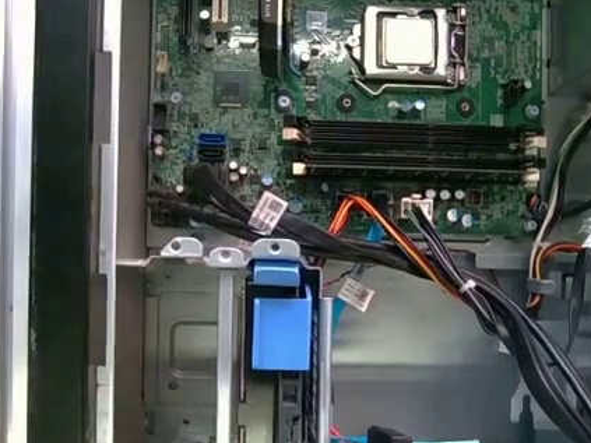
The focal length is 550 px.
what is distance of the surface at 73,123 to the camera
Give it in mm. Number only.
184
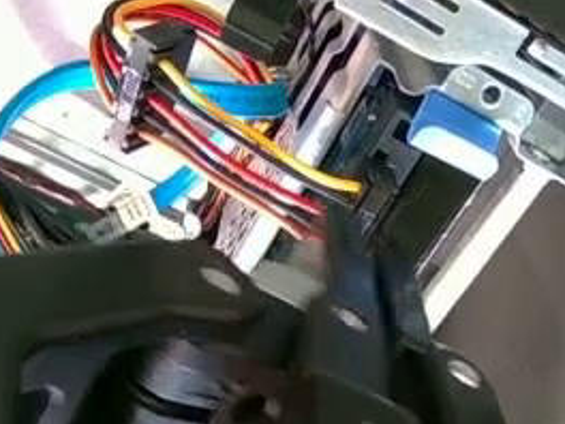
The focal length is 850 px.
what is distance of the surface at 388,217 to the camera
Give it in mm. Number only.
170
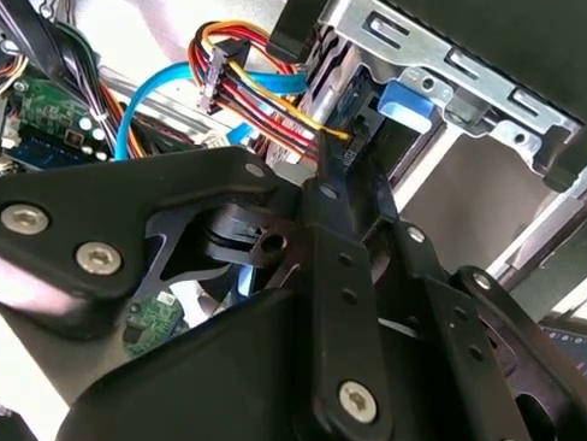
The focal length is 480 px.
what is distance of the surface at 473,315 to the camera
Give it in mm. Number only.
96
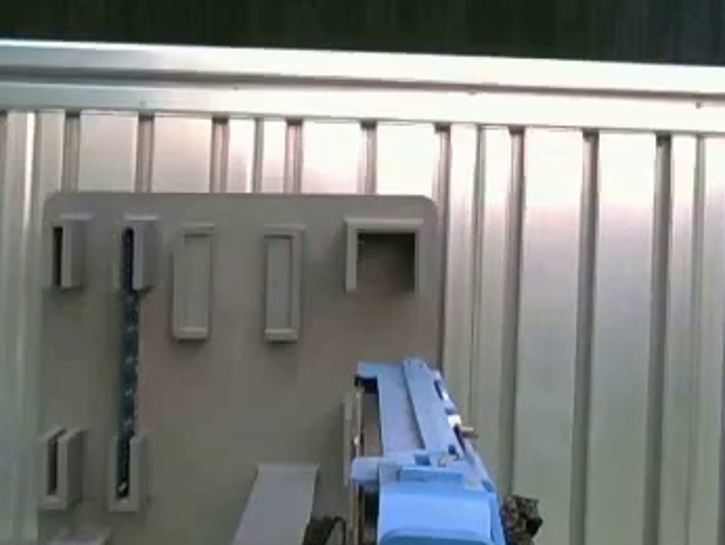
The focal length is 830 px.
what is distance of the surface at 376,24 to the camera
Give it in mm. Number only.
1186
